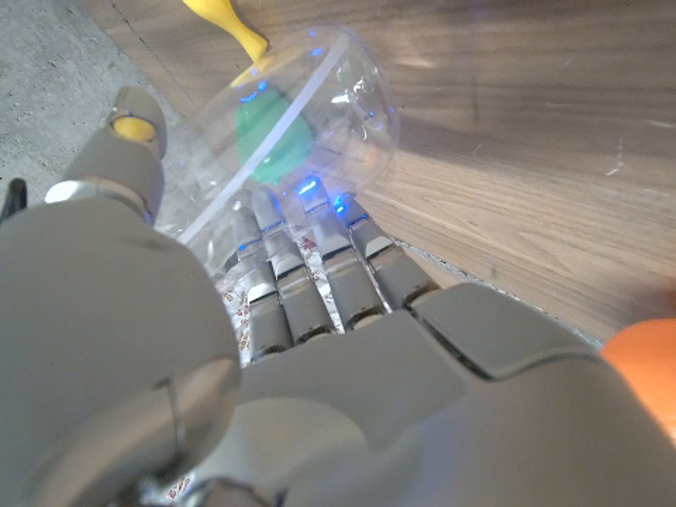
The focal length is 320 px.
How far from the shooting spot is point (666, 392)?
0.482 ft

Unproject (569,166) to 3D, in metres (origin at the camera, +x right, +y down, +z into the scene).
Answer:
(0.103, -0.036, 0.154)

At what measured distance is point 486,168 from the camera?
18.9 cm

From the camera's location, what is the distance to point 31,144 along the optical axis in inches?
22.79

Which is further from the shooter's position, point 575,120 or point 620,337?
point 620,337

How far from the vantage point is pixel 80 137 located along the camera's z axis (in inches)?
24.71

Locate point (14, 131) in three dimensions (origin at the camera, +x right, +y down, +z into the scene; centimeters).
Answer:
(-62.6, -21.7, 55.7)

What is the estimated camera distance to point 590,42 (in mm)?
113

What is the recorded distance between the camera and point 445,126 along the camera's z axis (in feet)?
0.606

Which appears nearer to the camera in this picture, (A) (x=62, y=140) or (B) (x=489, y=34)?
(B) (x=489, y=34)

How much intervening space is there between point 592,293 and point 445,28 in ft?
0.569

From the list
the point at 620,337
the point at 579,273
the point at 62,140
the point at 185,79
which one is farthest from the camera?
the point at 62,140

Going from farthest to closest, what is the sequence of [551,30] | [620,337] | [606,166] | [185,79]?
[185,79], [620,337], [606,166], [551,30]

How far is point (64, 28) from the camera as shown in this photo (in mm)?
559

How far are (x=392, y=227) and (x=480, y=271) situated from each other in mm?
102

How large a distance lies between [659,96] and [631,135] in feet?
0.054

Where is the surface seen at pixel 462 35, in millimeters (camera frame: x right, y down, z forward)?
(51, -83, 139)

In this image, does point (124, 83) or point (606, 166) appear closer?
point (606, 166)

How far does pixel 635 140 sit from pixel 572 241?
73 millimetres

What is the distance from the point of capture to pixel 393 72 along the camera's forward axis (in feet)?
0.590

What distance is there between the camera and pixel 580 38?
11.4 cm

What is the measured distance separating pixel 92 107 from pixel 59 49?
3.87 inches

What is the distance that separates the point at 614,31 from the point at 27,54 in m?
0.832
